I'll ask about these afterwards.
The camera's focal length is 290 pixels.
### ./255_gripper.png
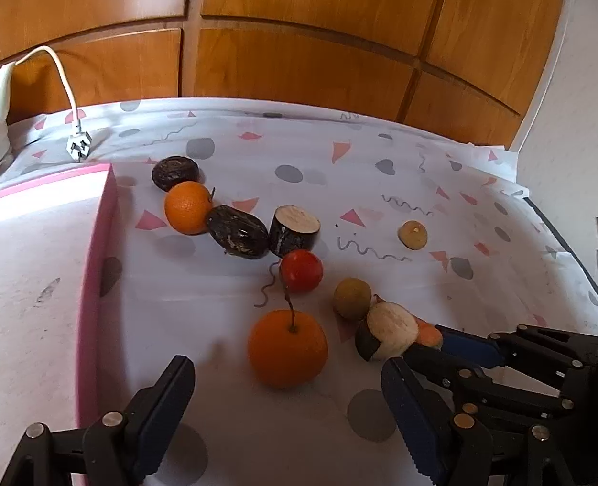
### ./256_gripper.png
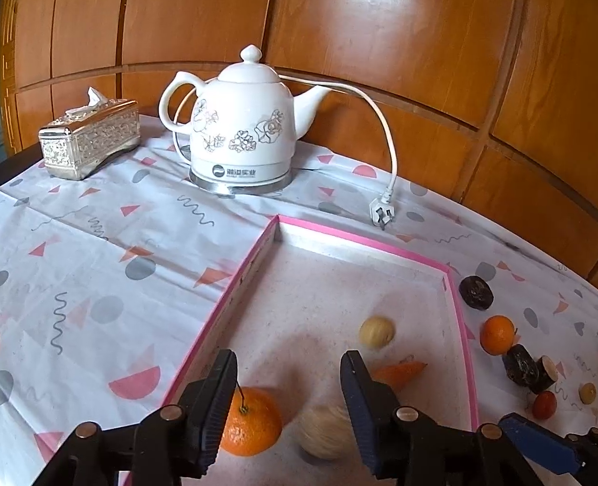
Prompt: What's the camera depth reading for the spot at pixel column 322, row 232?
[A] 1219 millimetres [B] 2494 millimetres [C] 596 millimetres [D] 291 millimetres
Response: D

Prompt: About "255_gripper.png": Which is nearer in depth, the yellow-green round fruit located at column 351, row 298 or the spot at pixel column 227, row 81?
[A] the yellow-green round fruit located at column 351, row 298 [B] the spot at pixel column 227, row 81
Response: A

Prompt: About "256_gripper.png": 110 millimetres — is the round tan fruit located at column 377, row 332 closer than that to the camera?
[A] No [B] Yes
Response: A

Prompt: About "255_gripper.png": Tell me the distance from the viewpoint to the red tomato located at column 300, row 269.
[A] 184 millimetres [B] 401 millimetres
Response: A

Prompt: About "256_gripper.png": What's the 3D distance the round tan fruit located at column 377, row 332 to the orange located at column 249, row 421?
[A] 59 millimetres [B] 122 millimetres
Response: B

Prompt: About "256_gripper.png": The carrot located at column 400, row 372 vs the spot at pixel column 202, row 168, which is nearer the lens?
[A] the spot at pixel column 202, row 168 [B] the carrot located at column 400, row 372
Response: B

